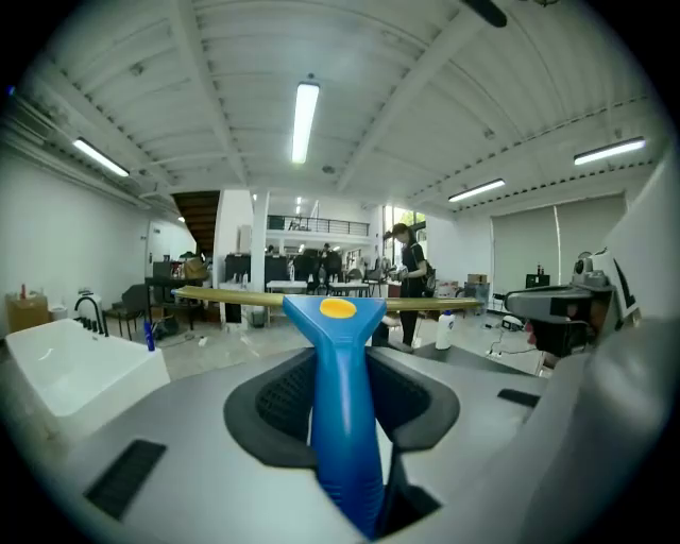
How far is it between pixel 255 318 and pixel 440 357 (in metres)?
3.151

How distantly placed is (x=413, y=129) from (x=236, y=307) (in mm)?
3989

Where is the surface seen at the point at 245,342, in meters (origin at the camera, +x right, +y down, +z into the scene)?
(-1.476, 1.144, 2.191)

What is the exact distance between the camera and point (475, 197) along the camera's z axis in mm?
3399

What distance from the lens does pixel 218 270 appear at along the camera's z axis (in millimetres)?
3003

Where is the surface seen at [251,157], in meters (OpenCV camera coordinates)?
(-1.600, -2.023, 2.340)

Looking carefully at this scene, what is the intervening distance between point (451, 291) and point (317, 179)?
4789mm

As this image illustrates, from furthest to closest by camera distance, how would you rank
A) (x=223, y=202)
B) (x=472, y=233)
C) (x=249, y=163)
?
(x=472, y=233) > (x=223, y=202) > (x=249, y=163)

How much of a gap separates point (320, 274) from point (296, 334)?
1.522 m

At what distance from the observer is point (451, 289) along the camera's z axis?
14.010ft

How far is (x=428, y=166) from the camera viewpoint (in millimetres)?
2551

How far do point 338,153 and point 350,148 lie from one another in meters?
0.242

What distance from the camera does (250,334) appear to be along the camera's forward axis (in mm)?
2489

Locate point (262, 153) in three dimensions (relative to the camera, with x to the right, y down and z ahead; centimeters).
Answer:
(-133.1, -201.1, 226.8)

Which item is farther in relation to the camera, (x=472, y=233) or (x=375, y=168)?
(x=472, y=233)

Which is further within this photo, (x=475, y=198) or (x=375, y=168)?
(x=475, y=198)

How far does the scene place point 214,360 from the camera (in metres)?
1.578

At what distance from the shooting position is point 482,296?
140.82 inches

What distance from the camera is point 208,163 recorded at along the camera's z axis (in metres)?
2.208

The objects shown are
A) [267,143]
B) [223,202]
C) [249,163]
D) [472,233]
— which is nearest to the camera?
[267,143]

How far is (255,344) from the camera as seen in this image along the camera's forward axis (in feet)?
7.113

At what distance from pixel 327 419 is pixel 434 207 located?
18.273 ft
